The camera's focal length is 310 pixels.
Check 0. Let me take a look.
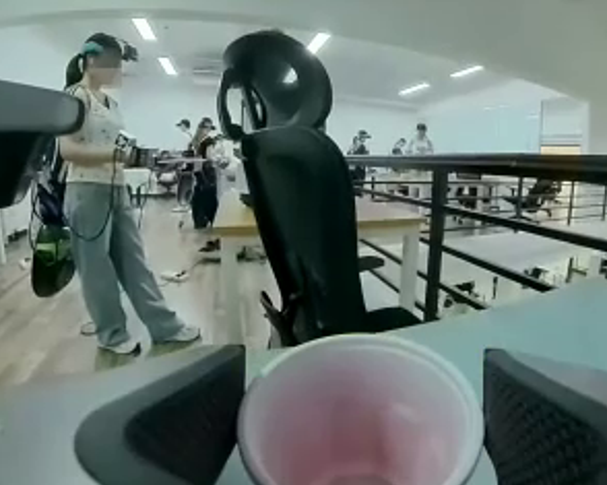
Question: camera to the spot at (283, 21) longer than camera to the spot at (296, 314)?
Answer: yes

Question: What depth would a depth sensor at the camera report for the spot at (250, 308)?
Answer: around 2.22 metres

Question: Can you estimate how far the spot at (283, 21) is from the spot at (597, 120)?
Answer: around 4.75 metres

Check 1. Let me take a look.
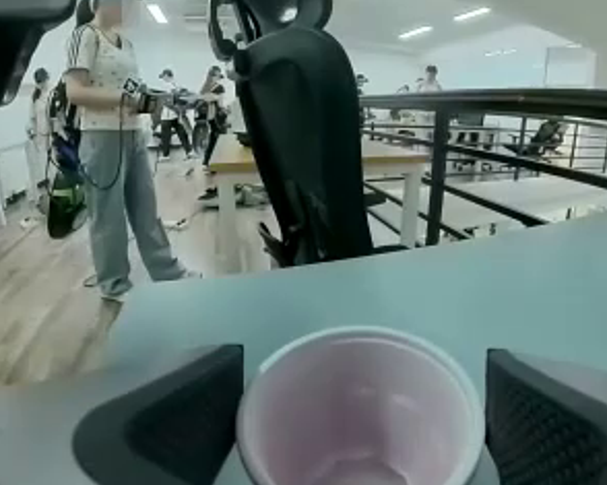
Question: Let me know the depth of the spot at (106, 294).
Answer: around 1.65 metres

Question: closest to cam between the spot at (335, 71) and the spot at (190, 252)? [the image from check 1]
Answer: the spot at (335, 71)

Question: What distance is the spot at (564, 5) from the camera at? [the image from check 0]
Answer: around 2.41 metres

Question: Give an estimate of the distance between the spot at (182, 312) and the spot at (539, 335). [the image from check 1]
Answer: around 0.30 metres

